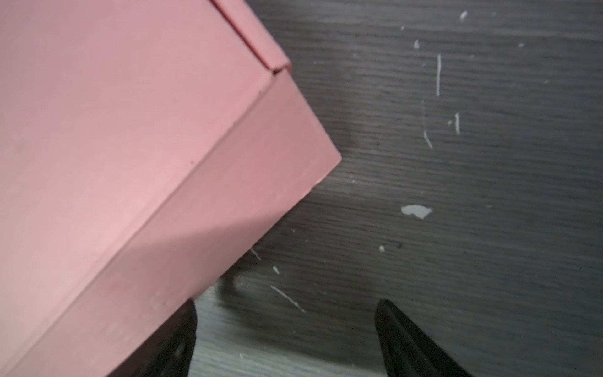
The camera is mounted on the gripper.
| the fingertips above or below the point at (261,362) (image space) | Above. |
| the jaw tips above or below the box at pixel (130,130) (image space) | Below. |
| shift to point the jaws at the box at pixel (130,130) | 4.2 cm to the left, 7.5 cm up. |
